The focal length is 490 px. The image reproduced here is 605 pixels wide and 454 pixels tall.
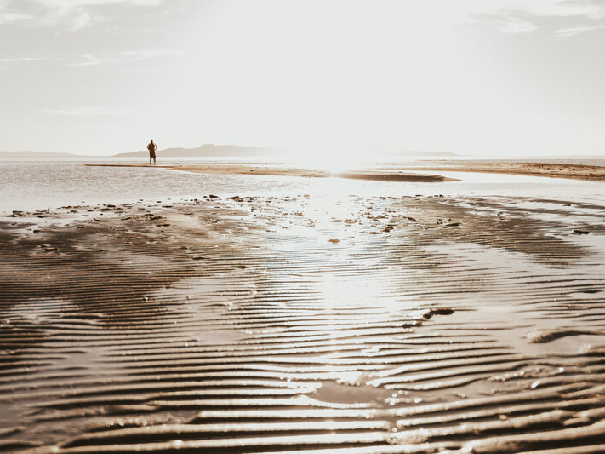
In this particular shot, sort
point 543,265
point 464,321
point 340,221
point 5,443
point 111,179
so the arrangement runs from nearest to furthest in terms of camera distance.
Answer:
point 5,443 < point 464,321 < point 543,265 < point 340,221 < point 111,179

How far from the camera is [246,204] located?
810 inches

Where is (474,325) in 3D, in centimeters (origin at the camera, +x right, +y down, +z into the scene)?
(210, 120, 591)

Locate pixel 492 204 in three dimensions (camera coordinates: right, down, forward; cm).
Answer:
(791, -96, 2018)

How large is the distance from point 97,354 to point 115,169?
166 ft

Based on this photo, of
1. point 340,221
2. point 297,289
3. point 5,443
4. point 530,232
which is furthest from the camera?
point 340,221

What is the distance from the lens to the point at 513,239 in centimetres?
1189

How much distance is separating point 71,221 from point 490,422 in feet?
47.2

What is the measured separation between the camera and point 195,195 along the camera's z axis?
81.8 feet

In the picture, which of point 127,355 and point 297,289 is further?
point 297,289

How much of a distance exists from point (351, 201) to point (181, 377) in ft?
59.7

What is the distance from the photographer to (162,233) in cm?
1304

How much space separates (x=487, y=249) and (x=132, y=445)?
9.08 metres

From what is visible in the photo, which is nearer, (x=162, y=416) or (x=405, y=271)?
(x=162, y=416)

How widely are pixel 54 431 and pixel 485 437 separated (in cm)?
325

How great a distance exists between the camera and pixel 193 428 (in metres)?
3.81

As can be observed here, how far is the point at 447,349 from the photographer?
17.0ft

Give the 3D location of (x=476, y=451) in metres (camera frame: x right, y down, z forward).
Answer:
(1.23, 1.58, 3.43)

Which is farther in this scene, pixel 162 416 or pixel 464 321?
pixel 464 321

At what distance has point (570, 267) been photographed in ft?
29.1

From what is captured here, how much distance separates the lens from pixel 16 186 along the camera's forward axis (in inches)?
1229

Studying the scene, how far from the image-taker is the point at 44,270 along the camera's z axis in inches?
358

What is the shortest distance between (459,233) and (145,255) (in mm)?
7908
